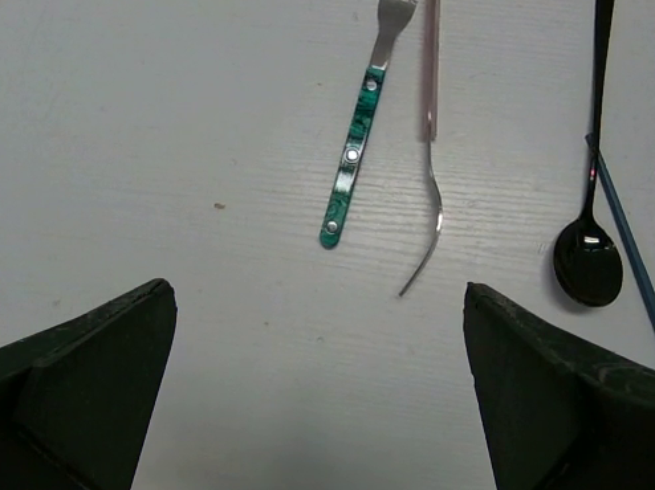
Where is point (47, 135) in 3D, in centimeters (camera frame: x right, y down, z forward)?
(-18.7, -7.3, 34.7)

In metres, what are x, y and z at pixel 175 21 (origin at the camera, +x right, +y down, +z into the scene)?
(-0.103, -0.151, 0.349)

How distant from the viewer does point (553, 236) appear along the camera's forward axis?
309mm

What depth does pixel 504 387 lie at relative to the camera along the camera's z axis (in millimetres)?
112

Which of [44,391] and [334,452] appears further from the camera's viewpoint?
[334,452]

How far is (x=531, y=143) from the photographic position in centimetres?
31.8

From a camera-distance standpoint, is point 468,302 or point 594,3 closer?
point 468,302

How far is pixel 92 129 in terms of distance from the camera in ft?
1.130

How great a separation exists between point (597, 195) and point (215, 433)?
10.66 inches

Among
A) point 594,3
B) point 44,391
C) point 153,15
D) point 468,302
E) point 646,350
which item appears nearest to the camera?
point 44,391

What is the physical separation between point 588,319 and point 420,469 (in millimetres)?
131

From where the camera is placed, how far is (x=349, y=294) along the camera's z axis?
1.036ft

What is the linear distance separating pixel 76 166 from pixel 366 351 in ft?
0.732

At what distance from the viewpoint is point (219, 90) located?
34.0cm

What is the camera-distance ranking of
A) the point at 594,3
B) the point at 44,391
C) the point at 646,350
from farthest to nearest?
1. the point at 594,3
2. the point at 646,350
3. the point at 44,391

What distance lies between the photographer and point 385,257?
317 millimetres

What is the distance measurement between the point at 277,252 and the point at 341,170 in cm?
6.4

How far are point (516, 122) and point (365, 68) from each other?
3.99 inches

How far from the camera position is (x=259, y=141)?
33.3 centimetres

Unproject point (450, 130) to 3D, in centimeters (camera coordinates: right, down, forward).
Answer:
(7.7, -7.2, 32.3)

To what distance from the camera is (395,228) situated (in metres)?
0.318

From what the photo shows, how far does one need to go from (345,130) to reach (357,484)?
21.3cm

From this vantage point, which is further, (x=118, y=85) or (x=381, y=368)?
(x=118, y=85)
